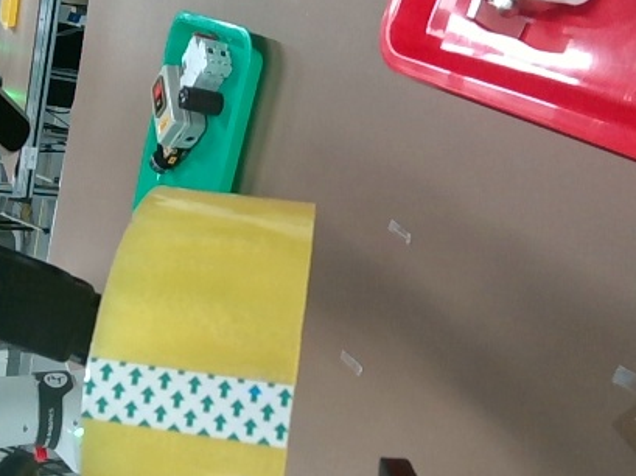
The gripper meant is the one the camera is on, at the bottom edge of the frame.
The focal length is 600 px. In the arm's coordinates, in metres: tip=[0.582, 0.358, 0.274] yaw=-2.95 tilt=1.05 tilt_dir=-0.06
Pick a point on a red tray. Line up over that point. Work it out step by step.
Red tray: pixel (632, 73)
Where the gripper would land: (214, 473)
Error right in the picture ≈ -0.018 m (measured parallel to the ground, though from here the point appears right of the landing spot)
Error up in the picture ≈ 0.177 m
Picture right, in the arm's axes = (cos(yaw), sin(yaw)) = (cos(-2.95), sin(-2.95)) = (-0.982, -0.190)
Picture up, in the arm's axes = (-sin(yaw), cos(yaw)) = (0.190, -0.982)
Move = error right · picture right + error up · picture up = -0.018 · (-0.982, -0.190) + 0.177 · (0.190, -0.982) = (0.051, -0.170) m
New position = tip + move = (0.582, 0.358) + (0.051, -0.170) = (0.633, 0.188) m
Distance to move = √(0.051² + (-0.170)²) = 0.177 m
Lined up before the move (within 0.02 m)? 0.177 ≥ 0.02, so no
